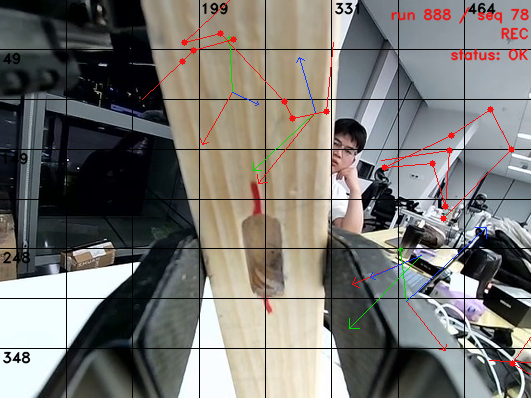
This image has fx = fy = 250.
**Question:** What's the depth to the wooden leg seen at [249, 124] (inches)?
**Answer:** 2.6

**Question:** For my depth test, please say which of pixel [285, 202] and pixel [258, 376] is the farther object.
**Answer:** pixel [258, 376]

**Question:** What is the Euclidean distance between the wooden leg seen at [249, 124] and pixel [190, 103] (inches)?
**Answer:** 0.6

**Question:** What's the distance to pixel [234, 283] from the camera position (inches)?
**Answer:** 3.4

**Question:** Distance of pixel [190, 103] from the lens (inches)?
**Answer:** 2.5

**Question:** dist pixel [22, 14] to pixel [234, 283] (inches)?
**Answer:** 3.7

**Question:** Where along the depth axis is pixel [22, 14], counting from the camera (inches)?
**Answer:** 2.4

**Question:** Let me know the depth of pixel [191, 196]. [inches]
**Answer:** 2.9

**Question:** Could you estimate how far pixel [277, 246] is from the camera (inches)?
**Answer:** 3.1

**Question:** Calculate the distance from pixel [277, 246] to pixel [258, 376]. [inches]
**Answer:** 2.6

